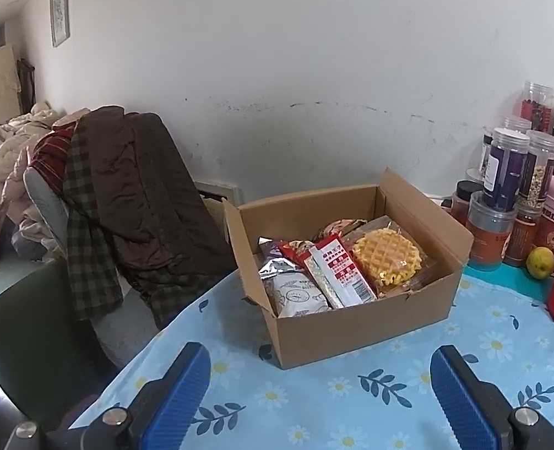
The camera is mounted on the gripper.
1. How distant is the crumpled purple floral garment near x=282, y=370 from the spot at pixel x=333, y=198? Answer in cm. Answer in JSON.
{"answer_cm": null}
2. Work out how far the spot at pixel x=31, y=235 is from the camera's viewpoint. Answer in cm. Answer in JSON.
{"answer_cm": 117.9}
